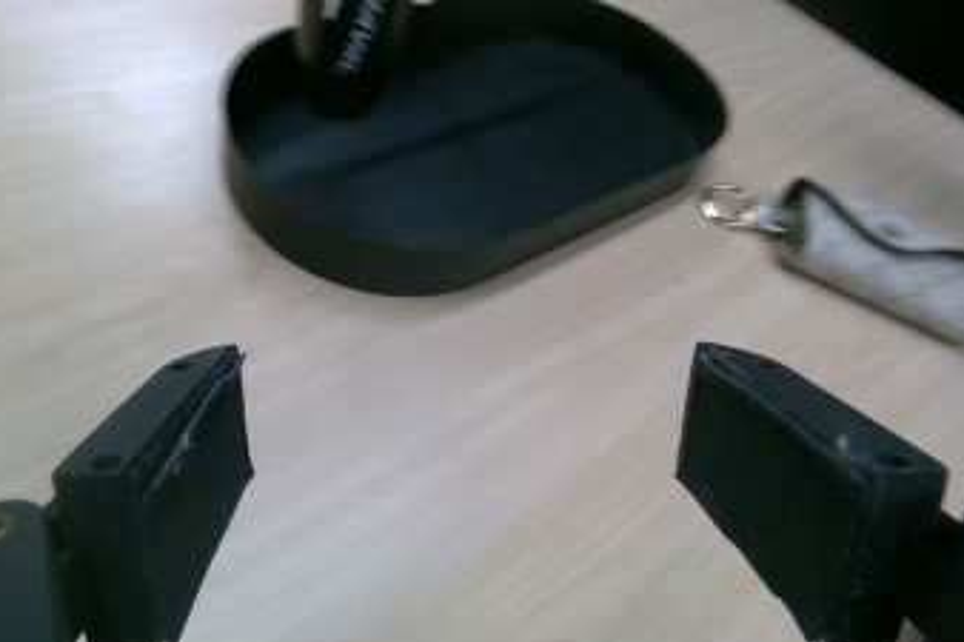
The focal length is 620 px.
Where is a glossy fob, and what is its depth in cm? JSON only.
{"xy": [352, 29], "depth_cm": 23.0}
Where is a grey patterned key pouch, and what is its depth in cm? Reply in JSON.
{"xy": [842, 241], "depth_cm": 31.1}
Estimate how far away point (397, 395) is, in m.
0.23
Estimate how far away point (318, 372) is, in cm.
22.6
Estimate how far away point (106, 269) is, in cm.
23.0
